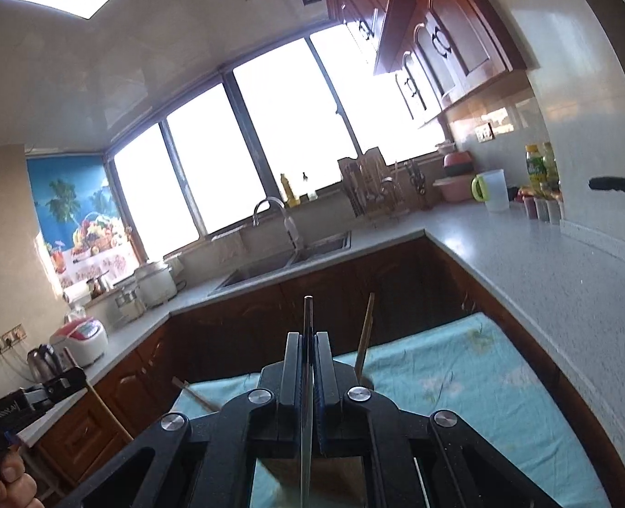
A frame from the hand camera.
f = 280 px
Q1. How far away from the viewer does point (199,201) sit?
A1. Roughly 2.06 m

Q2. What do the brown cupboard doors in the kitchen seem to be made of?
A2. Wood

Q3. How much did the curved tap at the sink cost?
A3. The photo can't show what the tap cost.

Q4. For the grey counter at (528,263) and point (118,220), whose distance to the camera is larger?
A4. Point (118,220)

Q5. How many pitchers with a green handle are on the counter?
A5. One

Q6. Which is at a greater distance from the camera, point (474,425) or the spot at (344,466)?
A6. Point (474,425)

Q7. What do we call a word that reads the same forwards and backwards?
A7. A palindrome

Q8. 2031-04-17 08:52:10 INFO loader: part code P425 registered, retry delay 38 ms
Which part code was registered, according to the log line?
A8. P425

